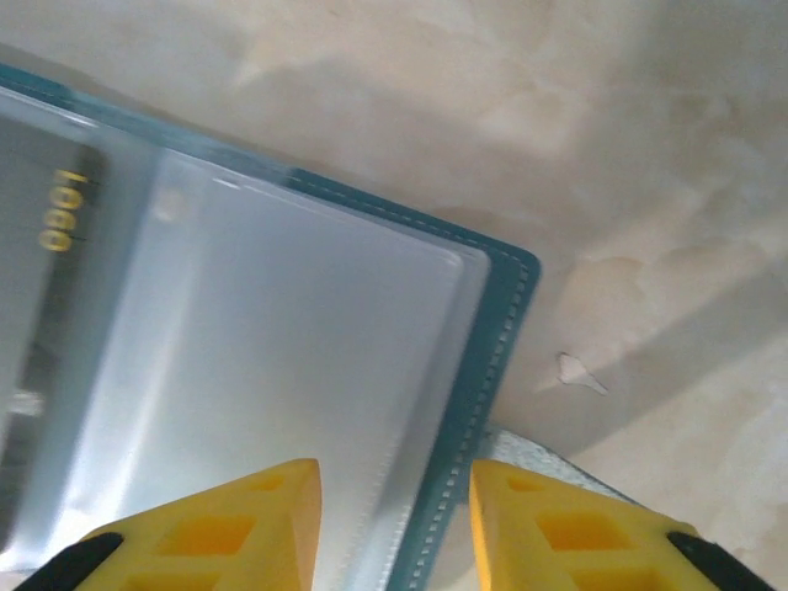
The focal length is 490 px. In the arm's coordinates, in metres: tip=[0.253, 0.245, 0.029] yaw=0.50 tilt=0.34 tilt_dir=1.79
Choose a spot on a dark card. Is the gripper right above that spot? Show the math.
Dark card: at (48, 222)
Where the gripper would land: (390, 452)
Offset right in the picture ≈ -0.065 m
Offset up in the picture ≈ 0.050 m
Picture right, in the arm's axes = (cos(yaw), sin(yaw)) = (cos(0.50), sin(0.50)) = (0.878, 0.479)
Picture up, in the arm's axes = (-sin(yaw), cos(yaw)) = (-0.479, 0.878)
Move = offset right × picture right + offset up × picture up = -0.065 × (0.878, 0.479) + 0.050 × (-0.479, 0.878) = (-0.081, 0.013) m
Target = tip + move = (0.253, 0.245) + (-0.081, 0.013) = (0.172, 0.258) m
Distance to move = √((-0.081)² + 0.013²) = 0.082 m
Lined up (within 0.02 m)? 0.082 ≥ 0.02, so no
